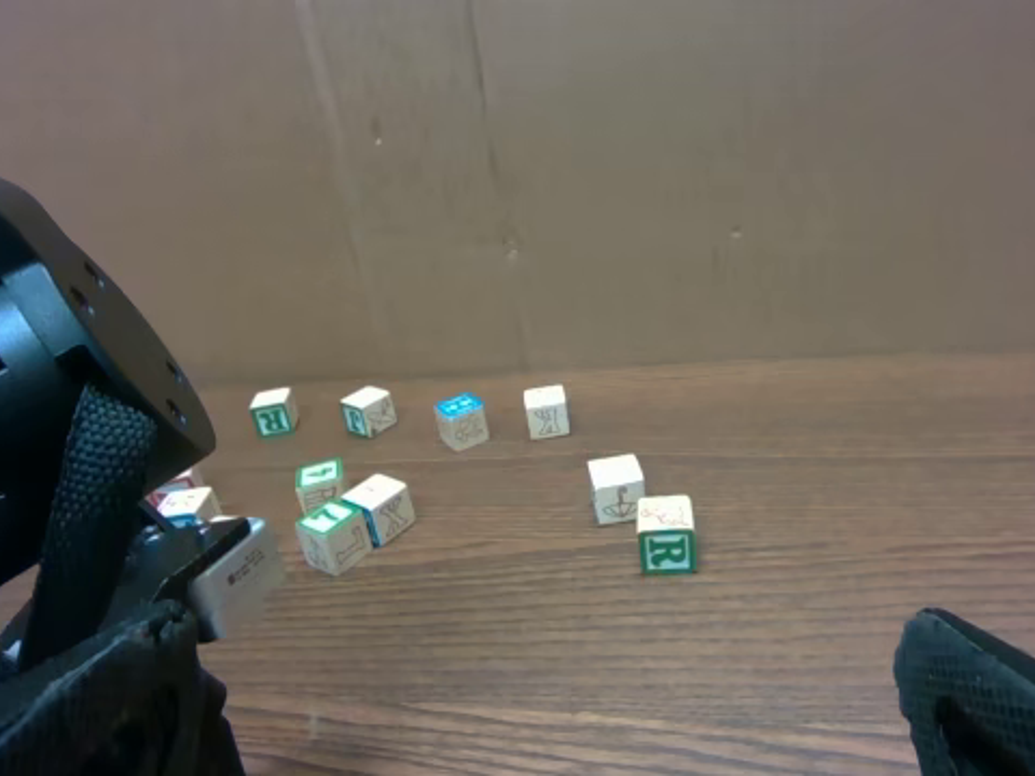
Could you tell me how long the teal-lettered cube at (x=665, y=509) is in the real world?
Answer: roughly 4.2cm
What is the distance between the small white-sided wooden cube at (x=617, y=475) and the blue-marked cube at (x=464, y=430), measured point to point?
Answer: roughly 15.9cm
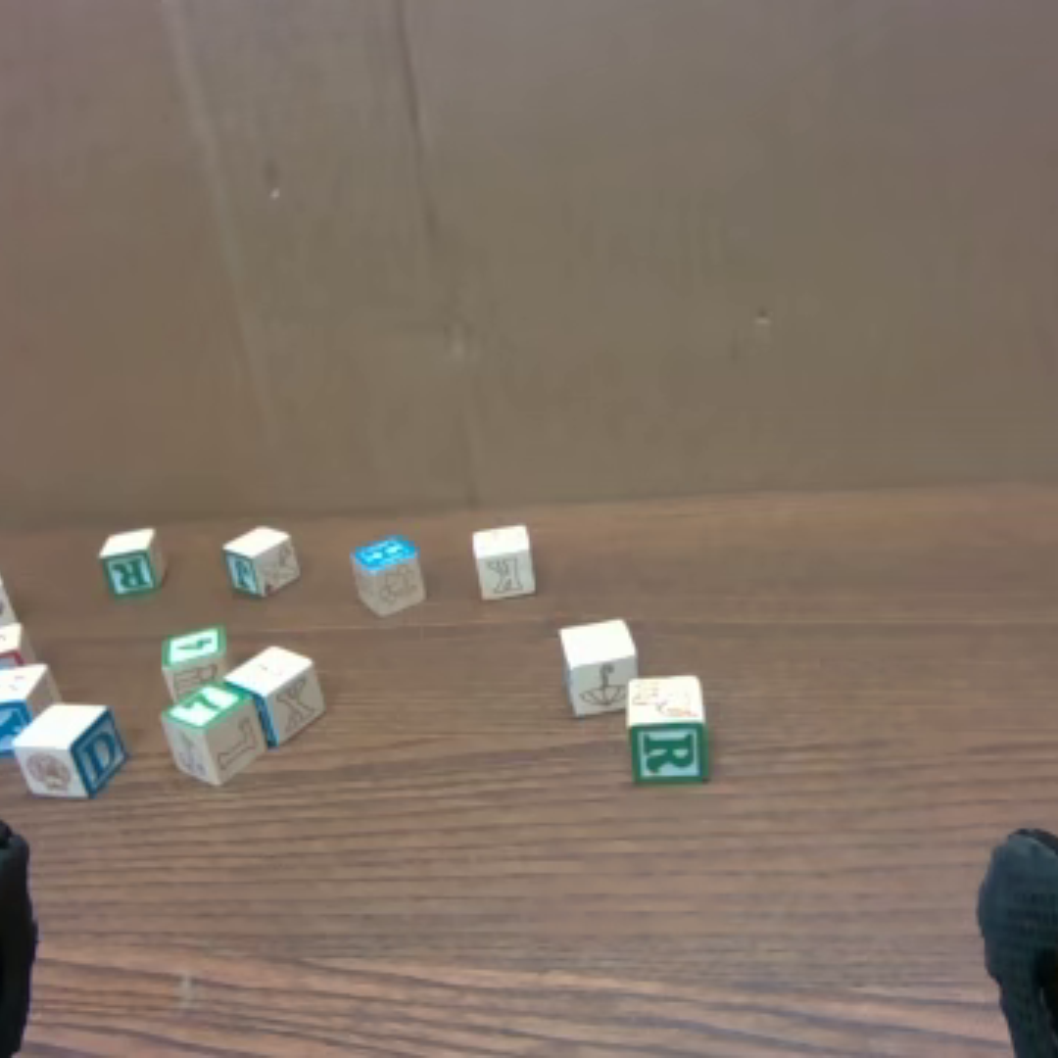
What is the distance between the small white-sided wooden cube at (x=601, y=648) and the teal-lettered cube at (x=665, y=700), measured point to point?
Answer: roughly 5.0cm
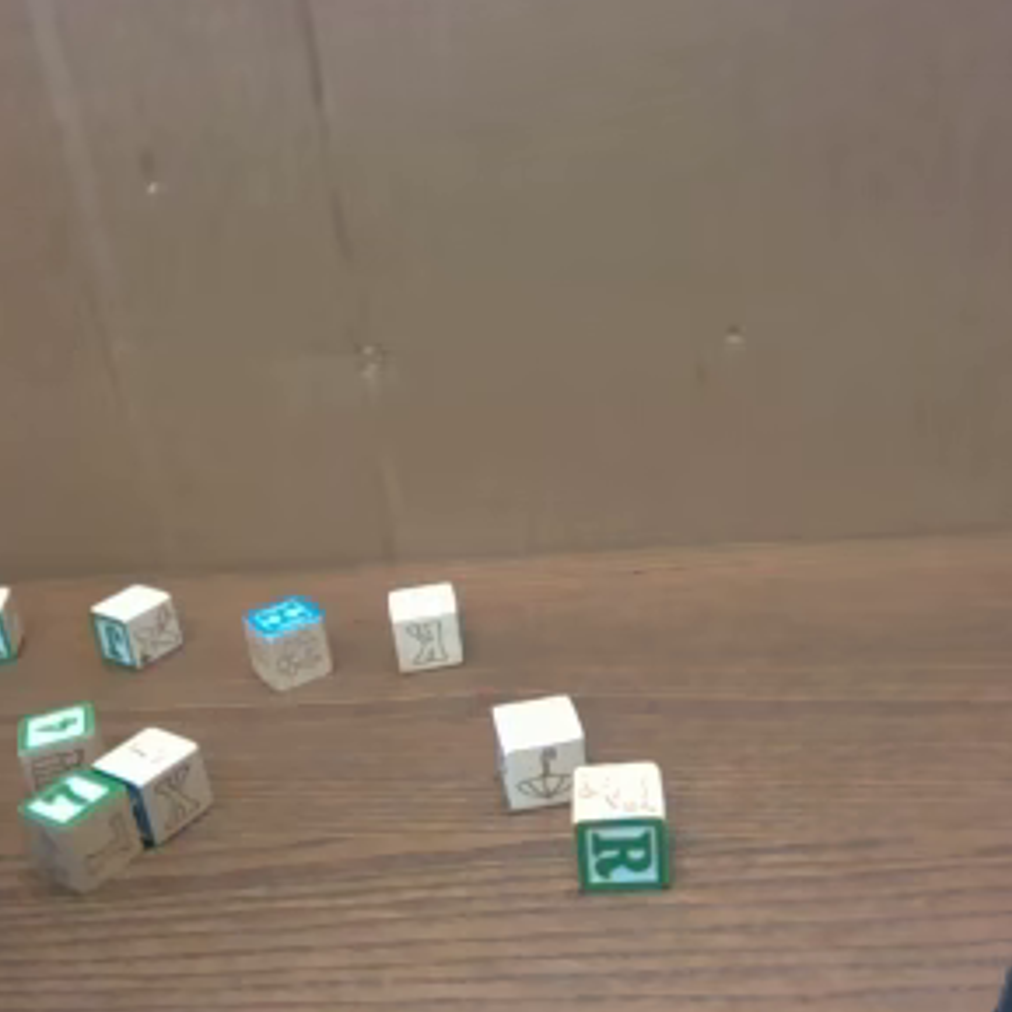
What is the distance between the teal-lettered cube at (x=625, y=849) and the small white-sided wooden cube at (x=541, y=726), measured point to point?
Answer: roughly 6.5cm
